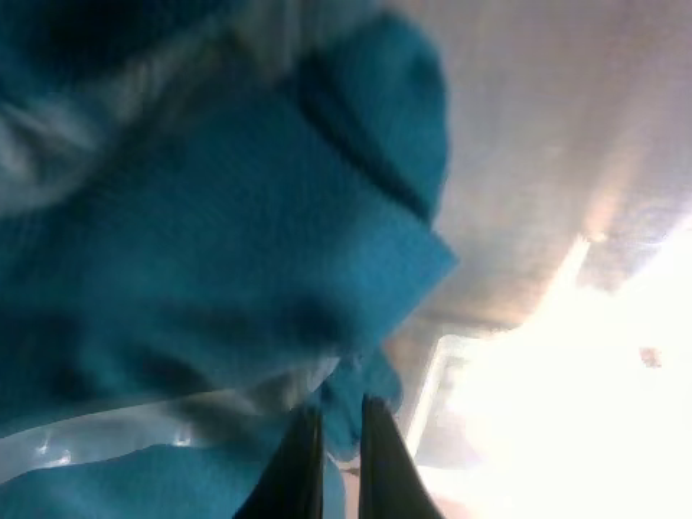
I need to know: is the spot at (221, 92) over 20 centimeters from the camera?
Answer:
No
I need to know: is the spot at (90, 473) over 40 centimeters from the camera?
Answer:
No
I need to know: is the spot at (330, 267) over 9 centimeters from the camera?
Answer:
Yes
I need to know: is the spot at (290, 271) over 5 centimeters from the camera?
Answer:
Yes
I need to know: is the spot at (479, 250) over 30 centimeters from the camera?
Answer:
No
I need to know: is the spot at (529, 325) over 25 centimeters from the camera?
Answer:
No
